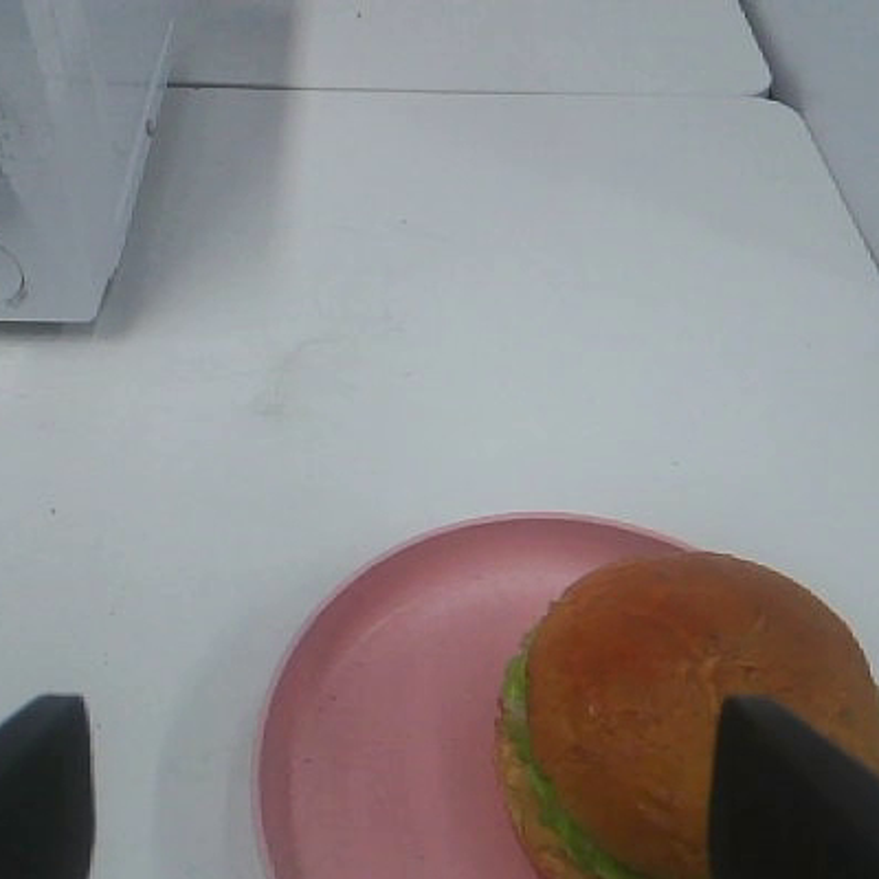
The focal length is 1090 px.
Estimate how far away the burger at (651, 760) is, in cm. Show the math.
True size ≈ 11.9 cm
Edge pixels: (537, 870), (820, 600)
Size in the image = sqrt((820 - 537)^2 + (870 - 600)^2) = 391 px
Depth = focal length * true size / size in the image = 1090 * 11.9 / 391 = 33.2 cm
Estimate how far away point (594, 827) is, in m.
0.303
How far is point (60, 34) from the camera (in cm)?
44.9
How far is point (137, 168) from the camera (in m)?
0.586
